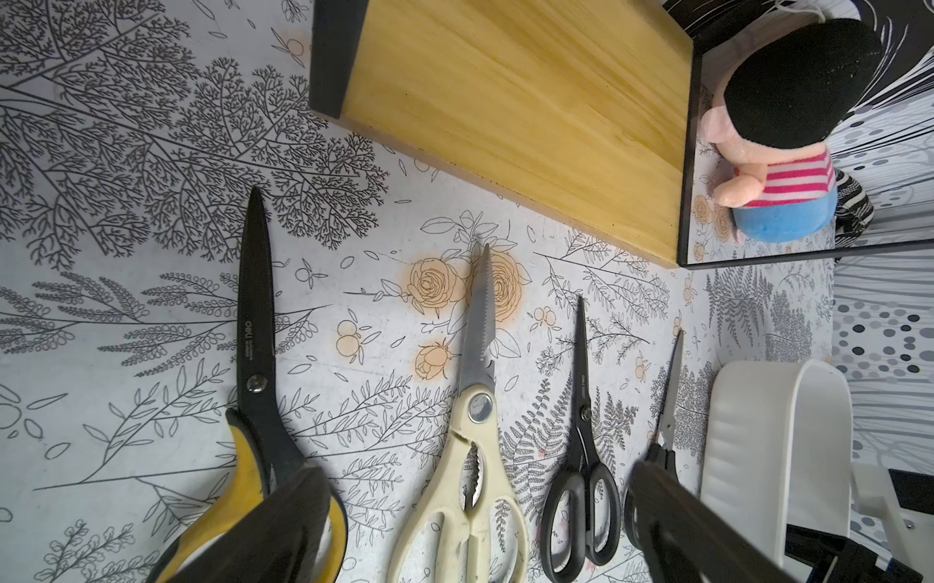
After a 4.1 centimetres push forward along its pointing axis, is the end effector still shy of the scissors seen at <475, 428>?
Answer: Yes
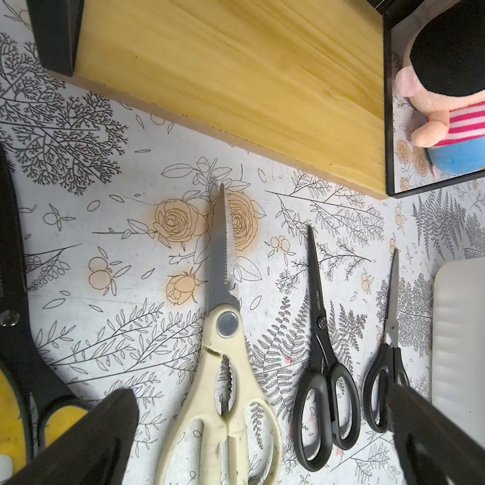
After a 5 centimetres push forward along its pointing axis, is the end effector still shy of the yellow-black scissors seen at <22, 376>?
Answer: No
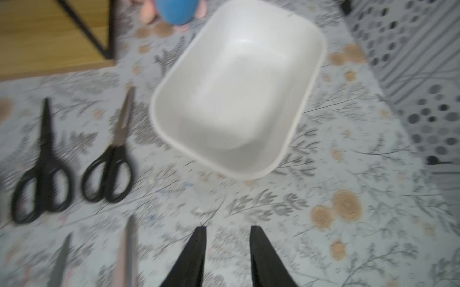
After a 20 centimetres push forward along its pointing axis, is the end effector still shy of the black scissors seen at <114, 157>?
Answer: No
